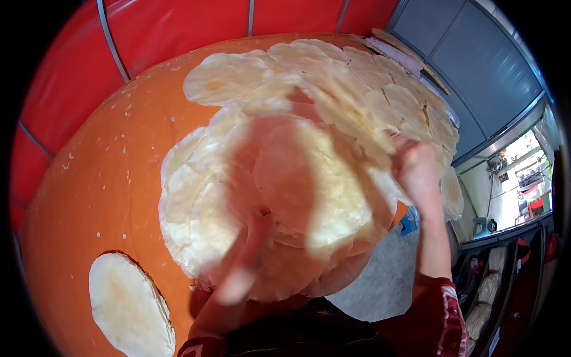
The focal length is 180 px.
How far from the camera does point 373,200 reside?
512 mm

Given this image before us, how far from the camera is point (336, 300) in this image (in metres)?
1.185

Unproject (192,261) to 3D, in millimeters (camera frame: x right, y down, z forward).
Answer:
(-234, 169, 380)

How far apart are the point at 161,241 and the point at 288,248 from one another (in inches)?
13.19

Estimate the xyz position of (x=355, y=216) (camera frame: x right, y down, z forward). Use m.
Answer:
(0.183, 0.066, 0.476)

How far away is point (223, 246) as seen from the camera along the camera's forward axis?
399 mm

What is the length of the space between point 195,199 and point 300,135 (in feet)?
1.154

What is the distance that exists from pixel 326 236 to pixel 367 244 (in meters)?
0.118

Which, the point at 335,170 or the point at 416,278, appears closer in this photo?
the point at 416,278

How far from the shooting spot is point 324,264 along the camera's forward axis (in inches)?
16.19

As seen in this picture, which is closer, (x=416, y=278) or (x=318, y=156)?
(x=416, y=278)

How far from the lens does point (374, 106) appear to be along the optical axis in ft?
2.455

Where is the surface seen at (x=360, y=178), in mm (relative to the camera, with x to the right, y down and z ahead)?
(223, -44, 533)

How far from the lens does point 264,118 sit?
524 mm

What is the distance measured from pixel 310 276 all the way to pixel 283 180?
0.828 feet

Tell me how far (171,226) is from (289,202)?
0.314m

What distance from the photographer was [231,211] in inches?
16.82

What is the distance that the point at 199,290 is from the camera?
36.3 centimetres

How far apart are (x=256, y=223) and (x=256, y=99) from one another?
47.0cm

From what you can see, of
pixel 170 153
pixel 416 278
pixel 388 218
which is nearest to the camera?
pixel 416 278

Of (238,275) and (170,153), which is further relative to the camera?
(170,153)

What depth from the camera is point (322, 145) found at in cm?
54.4

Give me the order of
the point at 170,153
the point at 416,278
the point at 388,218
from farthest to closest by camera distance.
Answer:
the point at 388,218 → the point at 170,153 → the point at 416,278
